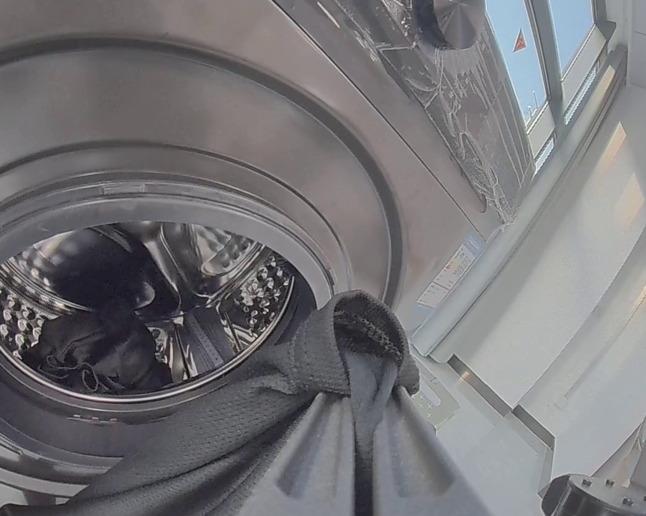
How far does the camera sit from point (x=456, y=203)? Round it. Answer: The camera is separated from point (x=456, y=203) by 29 centimetres.
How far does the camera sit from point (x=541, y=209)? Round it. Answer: The camera is separated from point (x=541, y=209) by 192 centimetres.
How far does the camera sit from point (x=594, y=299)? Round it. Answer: The camera is separated from point (x=594, y=299) by 179 centimetres.
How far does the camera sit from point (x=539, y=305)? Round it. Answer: The camera is separated from point (x=539, y=305) by 199 centimetres.
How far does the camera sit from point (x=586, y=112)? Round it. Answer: The camera is separated from point (x=586, y=112) by 171 centimetres.
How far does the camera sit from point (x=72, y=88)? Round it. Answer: The camera is separated from point (x=72, y=88) by 11 centimetres.
